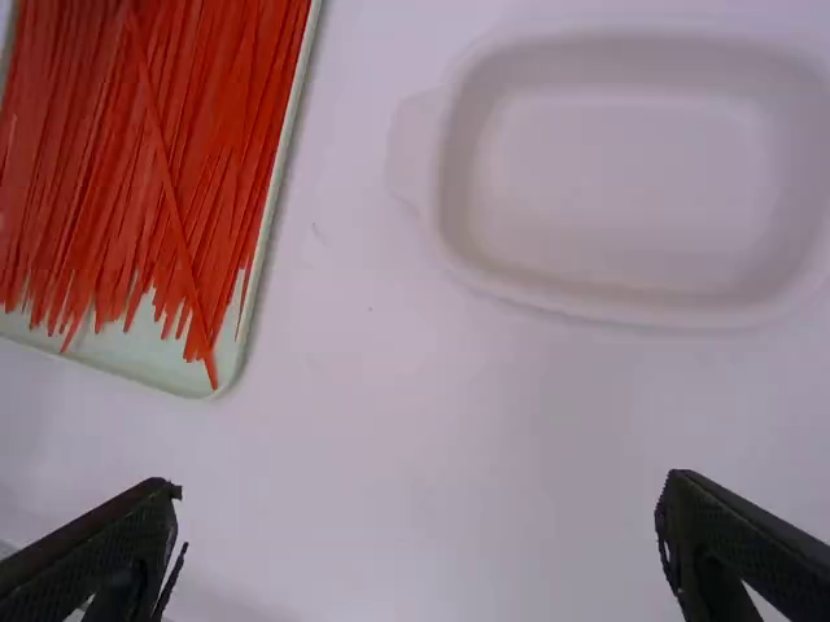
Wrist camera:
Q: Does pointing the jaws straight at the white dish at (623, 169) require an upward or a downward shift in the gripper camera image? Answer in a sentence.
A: To point right at the white dish at (623, 169), the image-frame shift for the gripper is up.
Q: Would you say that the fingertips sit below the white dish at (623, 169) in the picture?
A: Yes.
